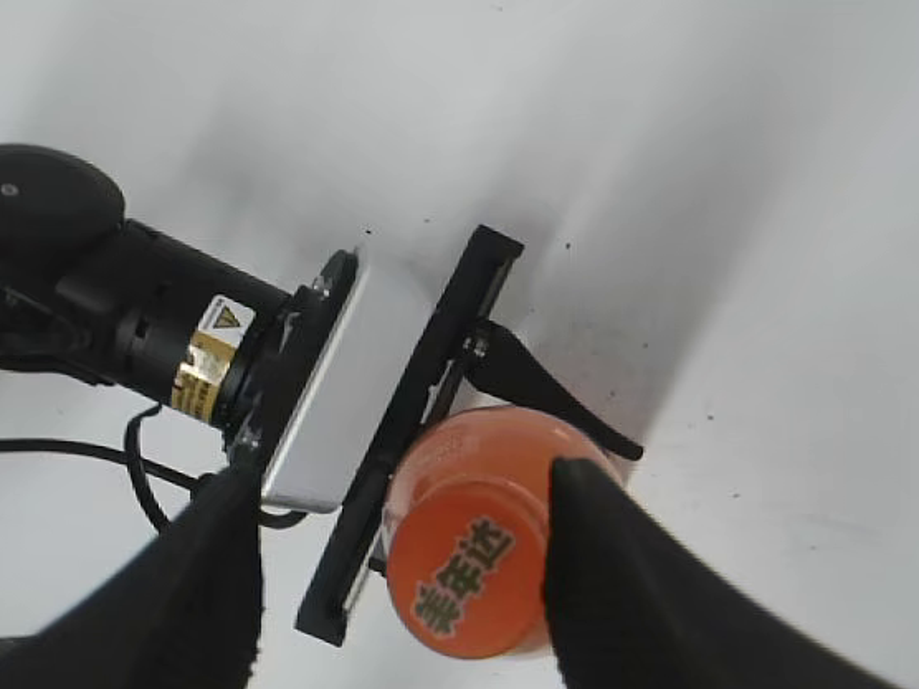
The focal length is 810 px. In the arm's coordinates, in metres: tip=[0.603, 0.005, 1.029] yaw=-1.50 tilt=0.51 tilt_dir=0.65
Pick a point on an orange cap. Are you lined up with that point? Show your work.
Orange cap: pixel (466, 562)
Spot straight below the gripper: (439, 495)
Gap right in the picture ≈ 0.005 m
Gap up in the picture ≈ -0.011 m
Picture right, in the arm's axes = (cos(yaw), sin(yaw)) = (cos(-1.50), sin(-1.50)) = (0.071, -0.997)
Picture up, in the arm's axes = (-sin(yaw), cos(yaw)) = (0.997, 0.071)
Move = gap right × picture right + gap up × picture up = 0.005 × (0.071, -0.997) + (-0.011) × (0.997, 0.071) = (-0.011, -0.006) m
Goal = tip + move = (0.603, 0.005) + (-0.011, -0.006) = (0.592, -0.001) m
Distance to move = √((-0.011)² + (-0.006)²) = 0.013 m
Lined up (within 0.02 m)? 0.013 < 0.02, so yes
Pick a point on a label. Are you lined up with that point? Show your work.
Label: pixel (223, 324)
Spot straight below the gripper: (439, 495)
Gap right in the picture ≈ -0.098 m
Gap up in the picture ≈ 0.034 m
Picture right, in the arm's axes = (cos(yaw), sin(yaw)) = (cos(-1.50), sin(-1.50)) = (0.071, -0.997)
Picture up, in the arm's axes = (-sin(yaw), cos(yaw)) = (0.997, 0.071)
Move = gap right × picture right + gap up × picture up = -0.098 × (0.071, -0.997) + 0.034 × (0.997, 0.071) = (0.027, 0.100) m
Goal = tip + move = (0.603, 0.005) + (0.027, 0.100) = (0.630, 0.105) m
Distance to move = √(0.027² + 0.100²) = 0.104 m
Lined up (within 0.02 m)? 0.104 ≥ 0.02, so no
